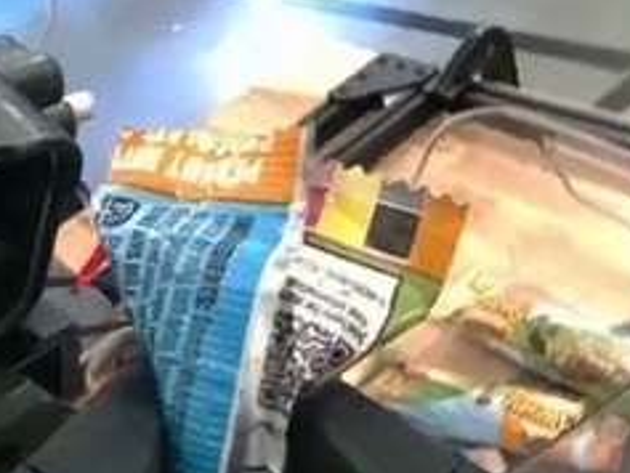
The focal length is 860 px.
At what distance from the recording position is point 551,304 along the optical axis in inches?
18.37

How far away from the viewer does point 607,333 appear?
442 millimetres

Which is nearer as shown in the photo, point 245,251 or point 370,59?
point 245,251

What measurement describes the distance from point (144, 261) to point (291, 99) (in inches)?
25.50

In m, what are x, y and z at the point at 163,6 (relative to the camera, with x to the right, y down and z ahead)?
(-0.592, -0.893, 3.332)

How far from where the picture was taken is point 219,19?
307.2 cm

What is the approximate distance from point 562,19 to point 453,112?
1.836 metres

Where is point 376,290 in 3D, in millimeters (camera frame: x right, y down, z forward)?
(6, 6, 94)

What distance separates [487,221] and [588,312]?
0.323ft

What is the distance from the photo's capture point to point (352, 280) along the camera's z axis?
3.70 inches

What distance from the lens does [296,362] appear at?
8.9cm

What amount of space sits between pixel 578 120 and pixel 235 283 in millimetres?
547

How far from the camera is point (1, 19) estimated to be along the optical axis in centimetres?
381.0

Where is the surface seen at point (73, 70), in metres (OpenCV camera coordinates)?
(-0.906, -0.625, 3.156)

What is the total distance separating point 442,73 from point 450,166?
0.259 feet

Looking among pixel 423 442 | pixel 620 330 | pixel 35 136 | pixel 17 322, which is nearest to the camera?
pixel 423 442

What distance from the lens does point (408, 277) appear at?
0.315ft

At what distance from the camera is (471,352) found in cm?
46.4

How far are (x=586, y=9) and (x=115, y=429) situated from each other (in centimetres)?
244.7

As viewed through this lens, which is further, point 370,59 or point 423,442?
point 370,59

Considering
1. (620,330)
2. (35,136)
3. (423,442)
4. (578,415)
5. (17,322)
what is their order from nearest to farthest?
(423,442) → (35,136) → (17,322) → (578,415) → (620,330)

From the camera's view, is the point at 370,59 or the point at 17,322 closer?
the point at 17,322

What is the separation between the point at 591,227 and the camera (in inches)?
21.07
